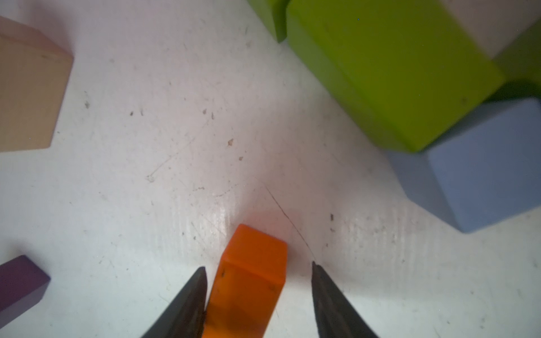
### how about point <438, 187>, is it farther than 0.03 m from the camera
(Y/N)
Y

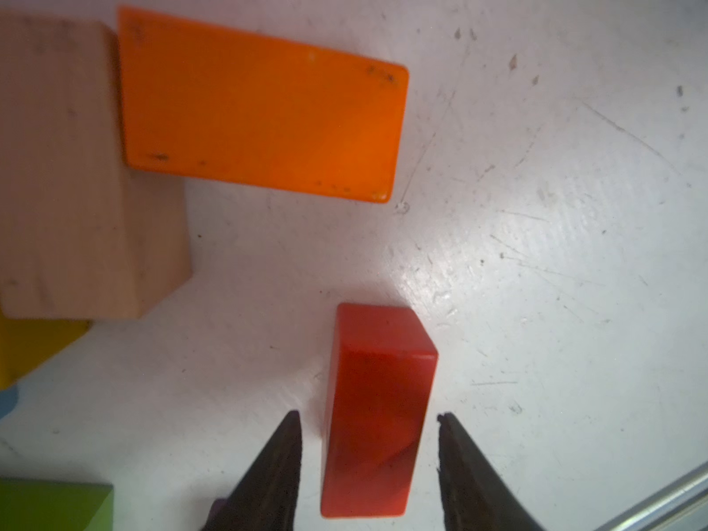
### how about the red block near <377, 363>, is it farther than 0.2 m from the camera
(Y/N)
N

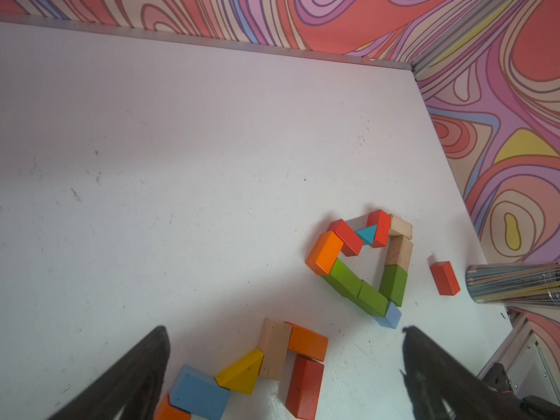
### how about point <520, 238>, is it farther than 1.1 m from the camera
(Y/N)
N

